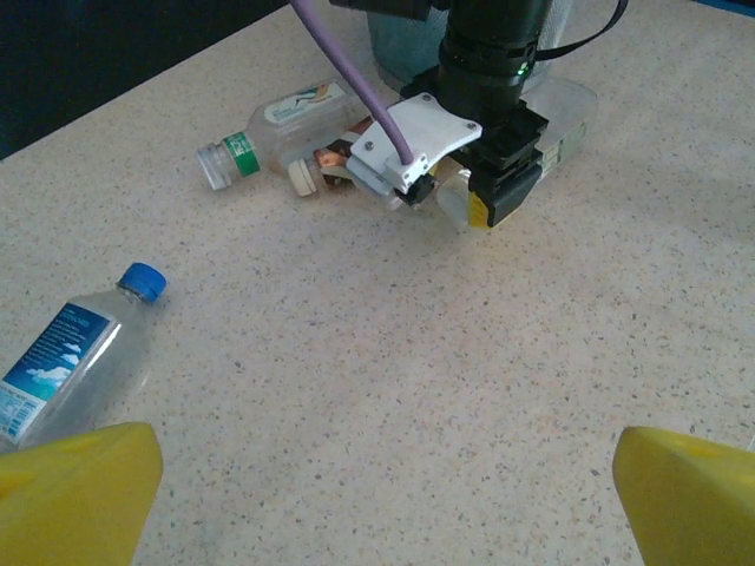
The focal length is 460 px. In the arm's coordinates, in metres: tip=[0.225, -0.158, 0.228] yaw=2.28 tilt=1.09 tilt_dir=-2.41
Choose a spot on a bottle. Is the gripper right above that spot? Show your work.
Bottle: pixel (77, 368)
Going straight down, the gripper lands at: (404, 553)
Offset right in the picture ≈ -0.212 m
Offset up in the picture ≈ 0.099 m
Picture right, in the arm's axes = (cos(yaw), sin(yaw)) = (cos(2.28), sin(2.28)) = (-0.651, 0.759)
Picture up, in the arm's axes = (-sin(yaw), cos(yaw)) = (-0.759, -0.651)
Move = offset right · picture right + offset up · picture up = -0.212 · (-0.651, 0.759) + 0.099 · (-0.759, -0.651) = (0.063, -0.225) m
Goal = tip + move = (0.225, -0.158) + (0.063, -0.225) = (0.288, -0.383) m
Distance to move = √(0.063² + (-0.225)²) = 0.234 m
Lined up (within 0.02 m)? 0.234 ≥ 0.02, so no
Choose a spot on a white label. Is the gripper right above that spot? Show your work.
White label: pixel (308, 100)
Going straight down, the gripper lands at: (404, 553)
Offset right in the picture ≈ -0.080 m
Offset up in the picture ≈ 0.358 m
Picture right, in the arm's axes = (cos(yaw), sin(yaw)) = (cos(2.28), sin(2.28)) = (-0.651, 0.759)
Picture up, in the arm's axes = (-sin(yaw), cos(yaw)) = (-0.759, -0.651)
Move = offset right · picture right + offset up · picture up = -0.080 · (-0.651, 0.759) + 0.358 · (-0.759, -0.651) = (-0.220, -0.294) m
Goal = tip + move = (0.225, -0.158) + (-0.220, -0.294) = (0.005, -0.452) m
Distance to move = √((-0.220)² + (-0.294)²) = 0.367 m
Lined up (within 0.02 m)? 0.367 ≥ 0.02, so no
